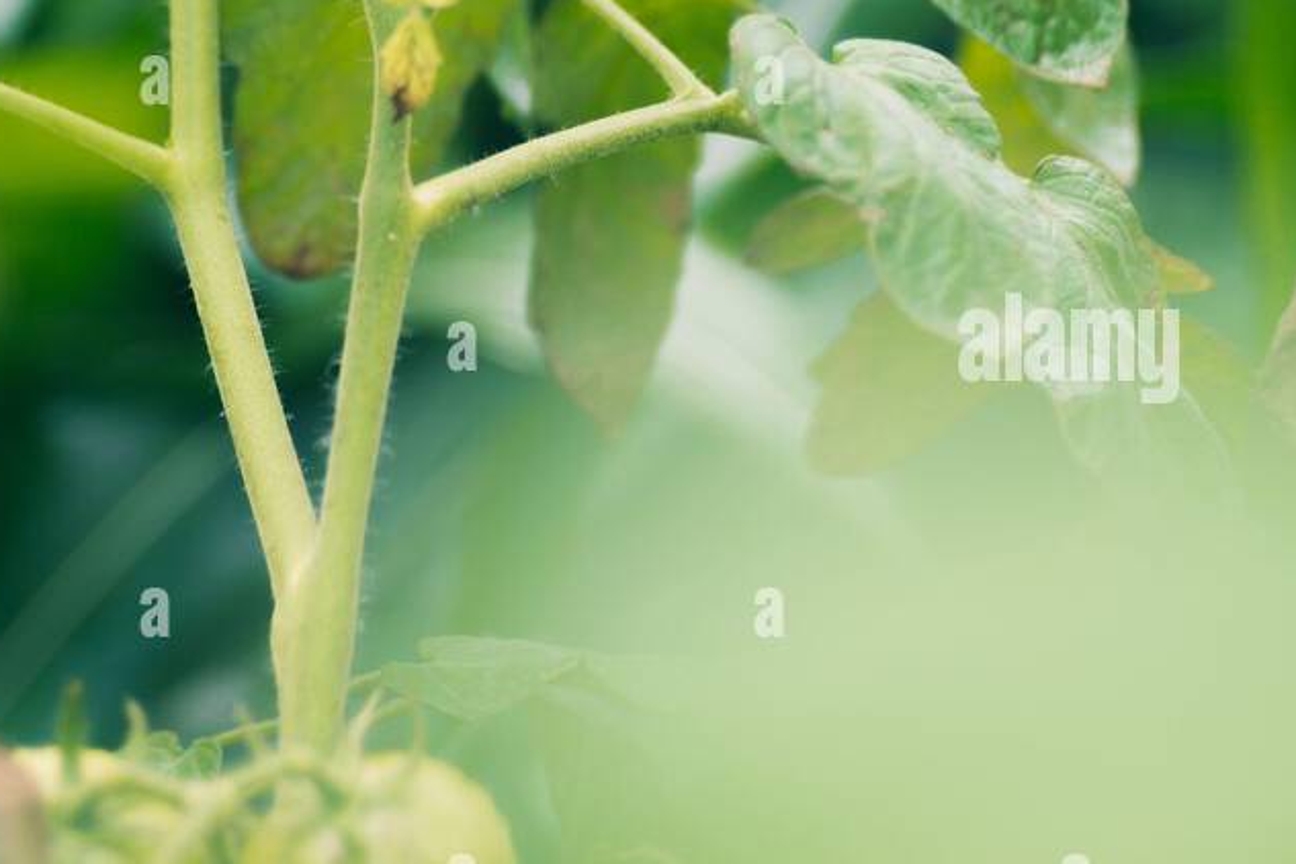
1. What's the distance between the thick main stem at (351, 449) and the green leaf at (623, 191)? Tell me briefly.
Around 14.7 cm, point to point.
